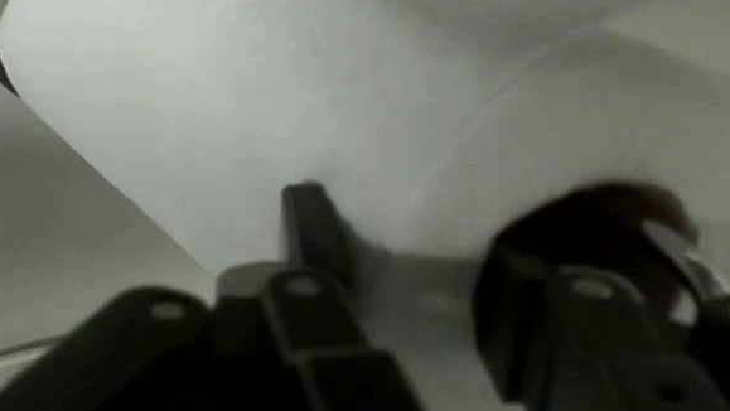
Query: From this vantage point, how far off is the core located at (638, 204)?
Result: 17.2 cm.
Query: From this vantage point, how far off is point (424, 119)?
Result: 15.7 cm.
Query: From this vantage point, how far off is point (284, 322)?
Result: 11.9 cm.
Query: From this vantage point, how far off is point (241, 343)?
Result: 12.2 cm.
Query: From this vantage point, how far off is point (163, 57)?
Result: 22.8 cm.
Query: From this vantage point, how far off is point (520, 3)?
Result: 17.1 cm.
